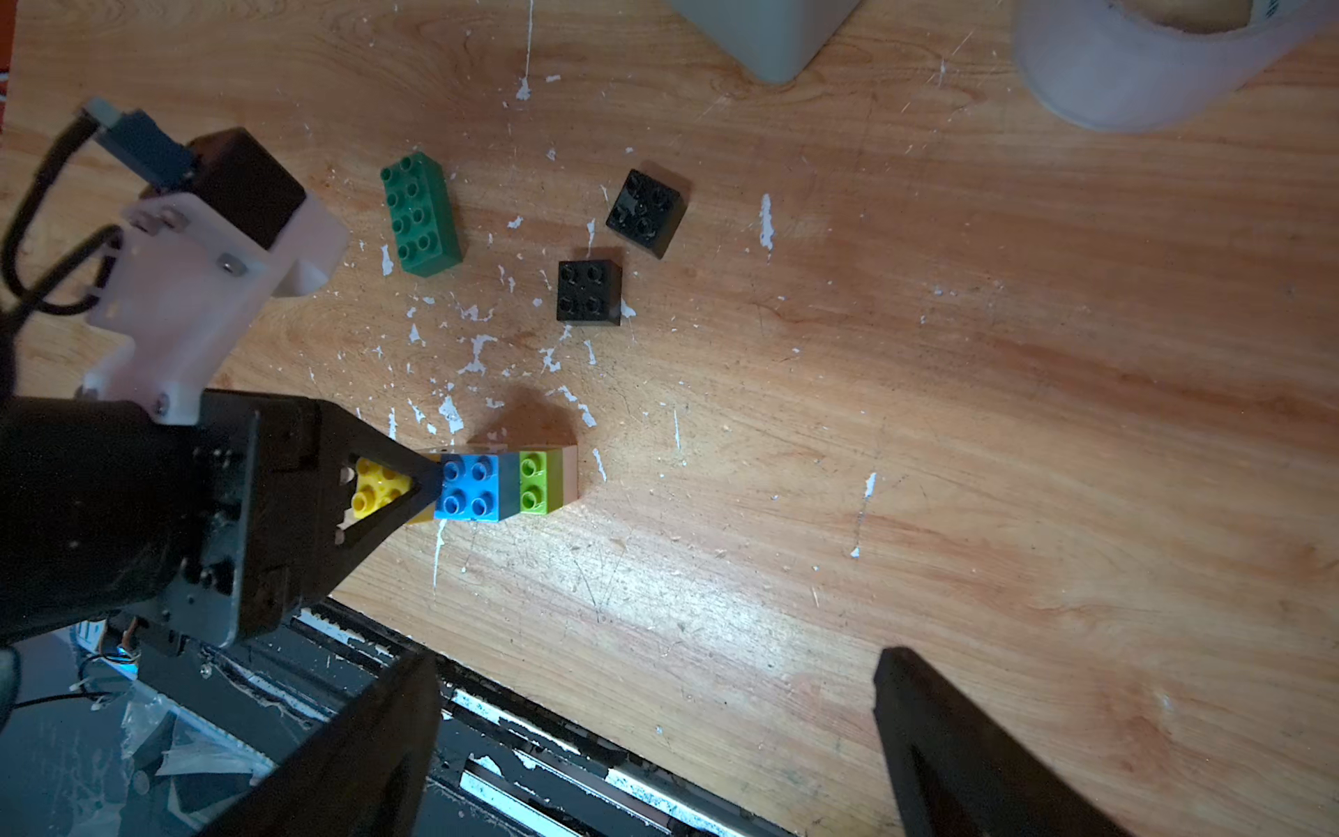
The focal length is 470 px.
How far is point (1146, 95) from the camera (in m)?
0.190
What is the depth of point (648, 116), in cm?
27.3
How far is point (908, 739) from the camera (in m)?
0.090
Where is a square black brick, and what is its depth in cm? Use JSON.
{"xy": [588, 280], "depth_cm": 25.9}
